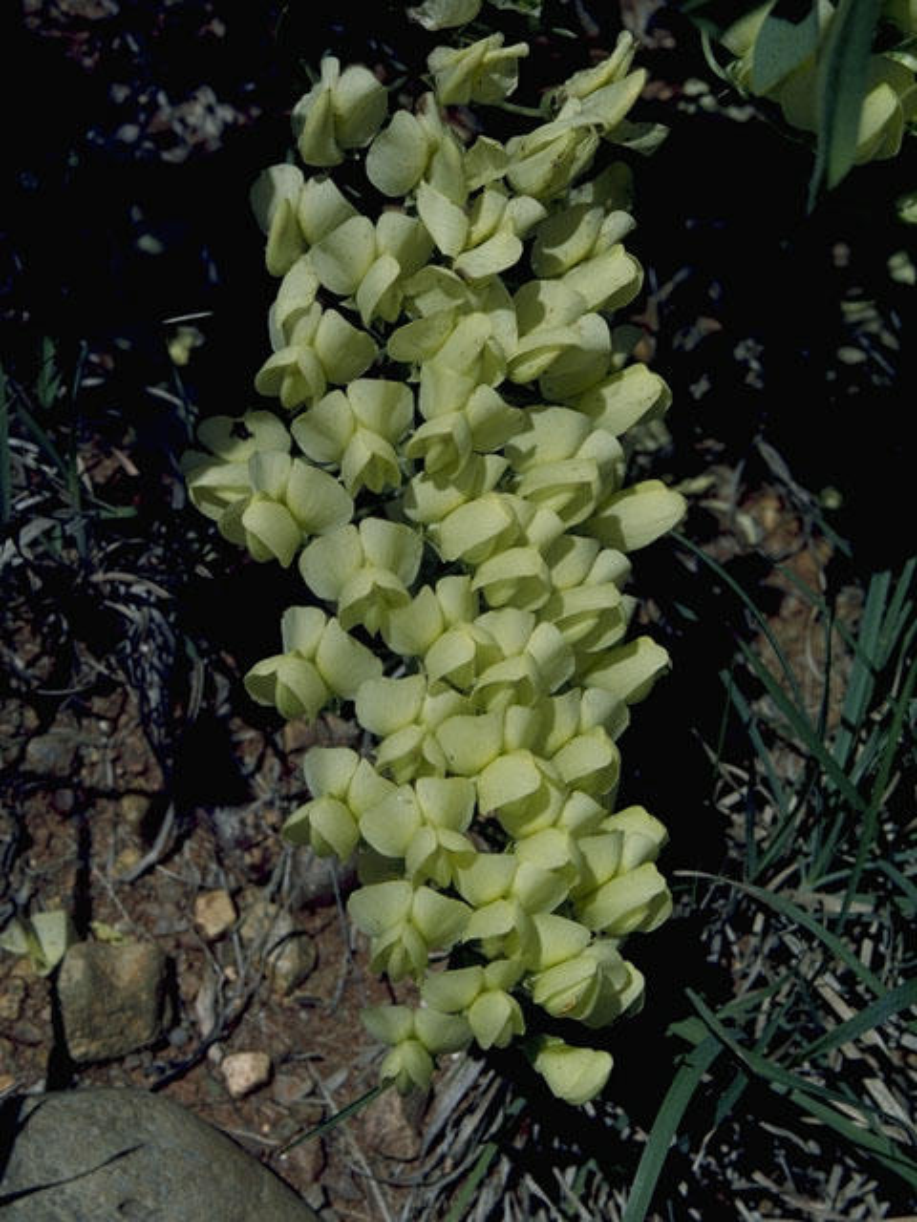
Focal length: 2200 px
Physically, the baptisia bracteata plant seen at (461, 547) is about 216 millimetres in length.
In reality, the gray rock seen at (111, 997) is 30 millimetres wide.
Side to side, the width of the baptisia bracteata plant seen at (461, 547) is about 93 millimetres.
